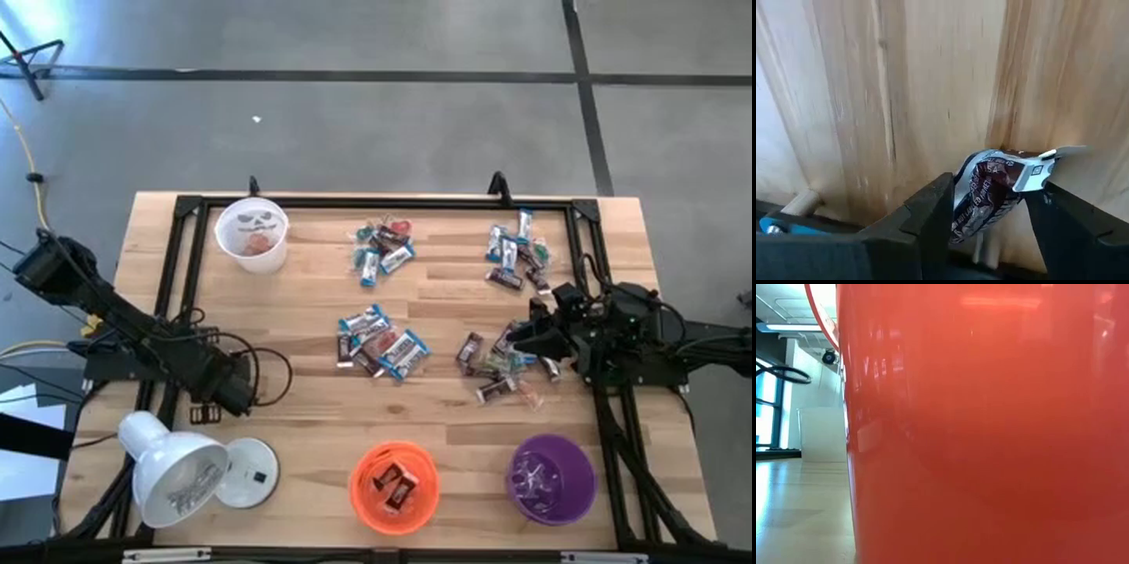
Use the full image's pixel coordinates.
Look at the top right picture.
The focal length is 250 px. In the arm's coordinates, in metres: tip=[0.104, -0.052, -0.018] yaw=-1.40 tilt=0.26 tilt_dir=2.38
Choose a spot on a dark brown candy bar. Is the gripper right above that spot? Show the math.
Dark brown candy bar: at (986, 190)
Spot straight below the gripper: (995, 186)
Error right in the picture ≈ -0.001 m
Error up in the picture ≈ 0.009 m
Picture right, in the arm's axes = (cos(yaw), sin(yaw)) = (cos(-1.40), sin(-1.40)) = (0.170, -0.985)
Picture up, in the arm's axes = (-sin(yaw), cos(yaw)) = (0.985, 0.170)
Move = error right × picture right + error up × picture up = -0.001 × (0.170, -0.985) + 0.009 × (0.985, 0.170) = (0.009, 0.003) m
Goal = tip + move = (0.104, -0.052) + (0.009, 0.003) = (0.113, -0.049) m
Distance to move = √(0.009² + 0.003²) = 0.009 m
Lined up (within 0.02 m)? 0.009 < 0.02, so yes
